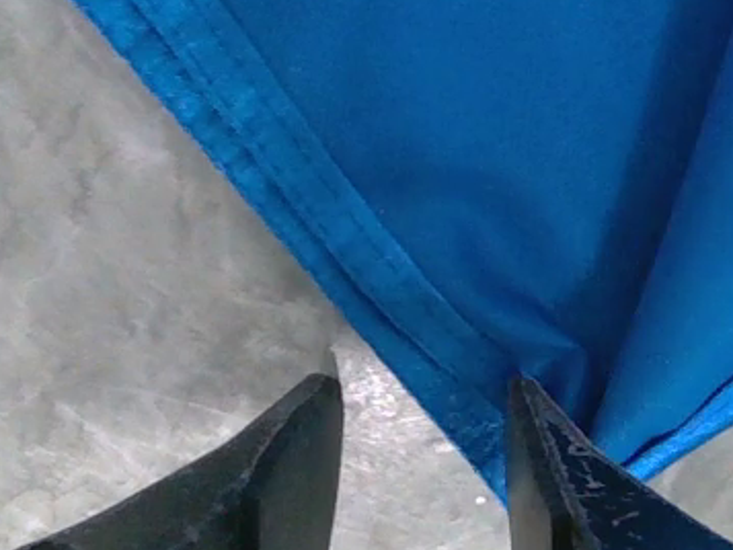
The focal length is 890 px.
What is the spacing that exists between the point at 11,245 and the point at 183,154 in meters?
0.029

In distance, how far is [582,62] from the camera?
12.9 cm

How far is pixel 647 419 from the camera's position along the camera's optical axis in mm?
145

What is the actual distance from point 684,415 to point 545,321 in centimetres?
3.0

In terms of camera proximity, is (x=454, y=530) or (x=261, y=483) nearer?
(x=261, y=483)

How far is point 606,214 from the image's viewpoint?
13.8cm

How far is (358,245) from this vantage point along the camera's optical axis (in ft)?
0.444

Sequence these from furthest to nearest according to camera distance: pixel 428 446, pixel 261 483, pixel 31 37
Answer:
1. pixel 428 446
2. pixel 31 37
3. pixel 261 483

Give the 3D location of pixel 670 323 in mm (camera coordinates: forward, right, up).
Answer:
(138, 49, -8)

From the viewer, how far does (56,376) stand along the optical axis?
148mm

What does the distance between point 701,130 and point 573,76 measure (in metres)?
0.022

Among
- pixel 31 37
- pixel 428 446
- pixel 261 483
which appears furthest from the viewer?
pixel 428 446

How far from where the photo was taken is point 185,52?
0.121 m

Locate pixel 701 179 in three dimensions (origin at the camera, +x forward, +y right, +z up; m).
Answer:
(0.132, 0.052, 0.015)

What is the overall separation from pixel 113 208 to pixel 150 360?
0.026m

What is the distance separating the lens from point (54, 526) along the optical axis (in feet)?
0.523

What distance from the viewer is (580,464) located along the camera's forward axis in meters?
0.099

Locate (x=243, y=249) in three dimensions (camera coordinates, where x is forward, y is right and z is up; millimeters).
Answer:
(142, -19, 4)

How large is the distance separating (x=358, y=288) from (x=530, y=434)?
0.039 metres

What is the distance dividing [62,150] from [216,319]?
3.5cm

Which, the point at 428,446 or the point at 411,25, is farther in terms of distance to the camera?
the point at 428,446

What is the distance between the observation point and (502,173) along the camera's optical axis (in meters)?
0.135

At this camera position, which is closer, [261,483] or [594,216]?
[261,483]
